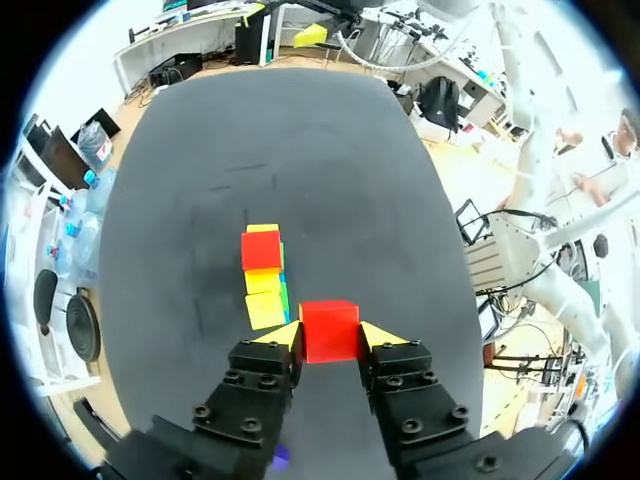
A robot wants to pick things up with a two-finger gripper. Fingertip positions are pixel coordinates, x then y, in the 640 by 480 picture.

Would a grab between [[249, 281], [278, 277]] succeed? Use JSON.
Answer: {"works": false, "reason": "too_narrow"}

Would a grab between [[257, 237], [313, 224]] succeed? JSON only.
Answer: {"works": false, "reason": "finger_hits_object"}

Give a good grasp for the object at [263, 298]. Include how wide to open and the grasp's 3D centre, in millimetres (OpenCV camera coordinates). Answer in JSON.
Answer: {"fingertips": [[227, 278], [300, 280]], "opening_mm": 67, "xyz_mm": [-58, 31, 178]}

